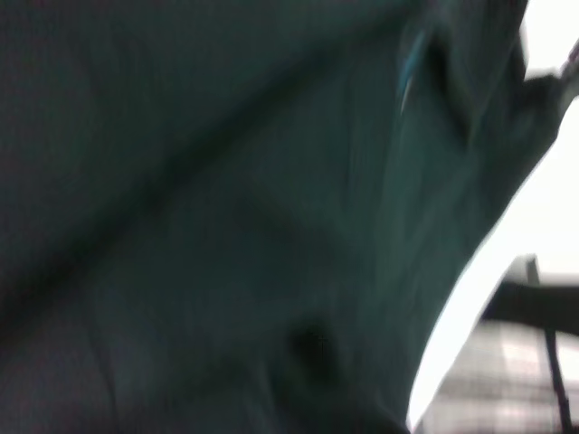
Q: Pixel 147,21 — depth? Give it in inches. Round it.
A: 9 inches
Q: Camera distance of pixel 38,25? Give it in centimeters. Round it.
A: 19 centimeters
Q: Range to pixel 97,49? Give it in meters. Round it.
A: 0.20 meters
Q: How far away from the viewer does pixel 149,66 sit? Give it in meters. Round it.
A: 0.22 meters
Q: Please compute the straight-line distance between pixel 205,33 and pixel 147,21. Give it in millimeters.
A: 31 millimeters
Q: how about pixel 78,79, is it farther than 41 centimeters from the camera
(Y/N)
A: N
